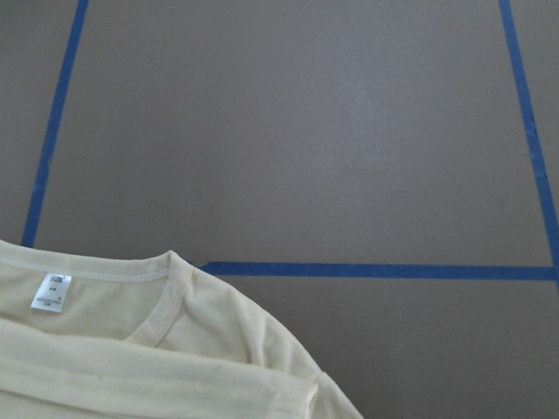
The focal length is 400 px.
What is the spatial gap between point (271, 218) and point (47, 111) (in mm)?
214

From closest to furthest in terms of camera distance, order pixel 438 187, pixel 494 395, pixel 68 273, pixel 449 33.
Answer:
pixel 494 395 → pixel 68 273 → pixel 438 187 → pixel 449 33

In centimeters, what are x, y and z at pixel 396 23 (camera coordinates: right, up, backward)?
(10.6, 17.1, -37.2)

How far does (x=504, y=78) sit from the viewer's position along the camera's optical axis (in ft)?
1.148

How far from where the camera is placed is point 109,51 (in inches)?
14.32

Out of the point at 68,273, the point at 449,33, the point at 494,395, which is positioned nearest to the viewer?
the point at 494,395

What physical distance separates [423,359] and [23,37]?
0.434 meters

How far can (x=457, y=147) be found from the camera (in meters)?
0.327

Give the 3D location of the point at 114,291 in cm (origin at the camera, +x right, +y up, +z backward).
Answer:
(-11.7, -5.9, -28.5)

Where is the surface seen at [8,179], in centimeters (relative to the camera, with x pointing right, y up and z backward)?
(-21.7, 2.3, -32.1)

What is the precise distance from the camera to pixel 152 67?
35.7cm

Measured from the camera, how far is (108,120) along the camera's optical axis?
0.339 m

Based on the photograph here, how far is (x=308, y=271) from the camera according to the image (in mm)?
293

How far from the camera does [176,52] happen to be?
0.362 m

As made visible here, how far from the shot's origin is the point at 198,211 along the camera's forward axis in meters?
0.309

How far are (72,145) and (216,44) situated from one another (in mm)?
153

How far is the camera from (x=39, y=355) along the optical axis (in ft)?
0.878

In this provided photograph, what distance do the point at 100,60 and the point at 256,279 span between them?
9.57 inches

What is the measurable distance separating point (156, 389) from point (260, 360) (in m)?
0.070

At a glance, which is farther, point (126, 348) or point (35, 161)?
point (35, 161)

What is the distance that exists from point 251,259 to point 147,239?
0.080 metres

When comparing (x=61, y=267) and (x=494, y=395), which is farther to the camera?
(x=61, y=267)
